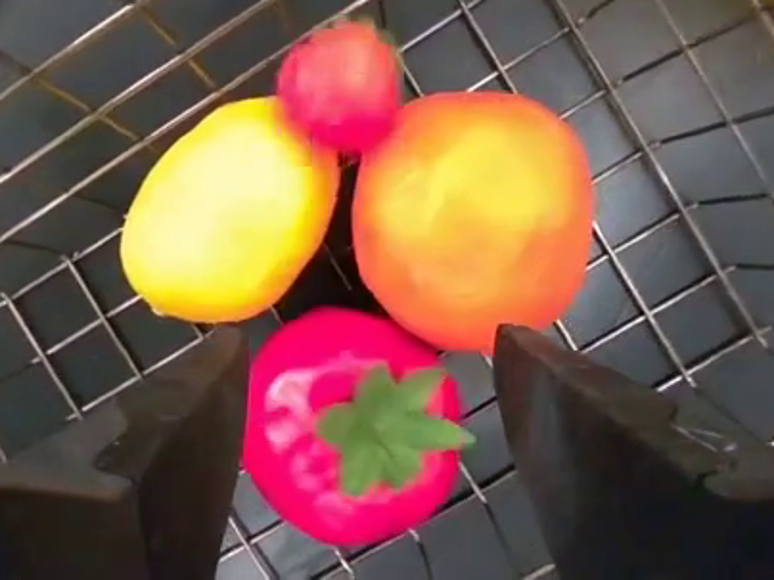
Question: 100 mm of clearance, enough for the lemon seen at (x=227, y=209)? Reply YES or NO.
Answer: YES.

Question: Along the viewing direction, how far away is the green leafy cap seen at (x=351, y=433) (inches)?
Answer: Around 6.5 in.

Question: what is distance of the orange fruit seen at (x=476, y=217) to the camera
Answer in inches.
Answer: Around 6.2 in.

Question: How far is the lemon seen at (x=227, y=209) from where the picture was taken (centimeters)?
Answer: Around 17.4 cm.

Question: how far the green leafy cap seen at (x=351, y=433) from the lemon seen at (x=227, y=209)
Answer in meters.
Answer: Around 0.070 m.

